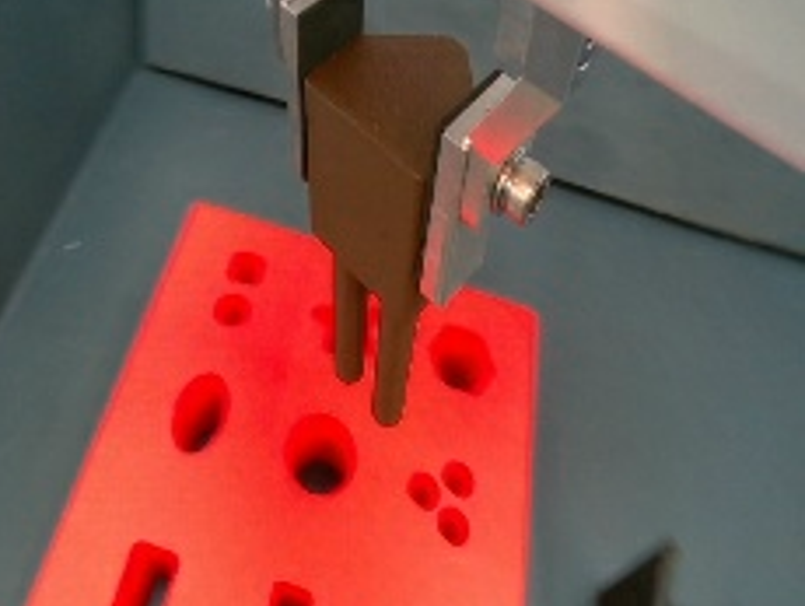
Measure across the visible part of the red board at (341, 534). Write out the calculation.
Physical size ~ 22.8 cm
Opposite edges: (90, 452), (522, 594)
Size in the image = sqrt((522 - 90)**2 + (594 - 452)**2) = 455 px
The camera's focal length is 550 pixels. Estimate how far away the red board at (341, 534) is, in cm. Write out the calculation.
Distance from the camera = focal length * physical size / size in the image = 550 * 22.8 / 455 = 27.6 cm
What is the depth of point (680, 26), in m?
0.063
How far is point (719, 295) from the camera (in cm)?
42.5
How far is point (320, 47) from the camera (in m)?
0.133
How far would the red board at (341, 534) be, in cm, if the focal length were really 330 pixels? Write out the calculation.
Distance from the camera = focal length * physical size / size in the image = 330 * 22.8 / 455 = 16.5 cm
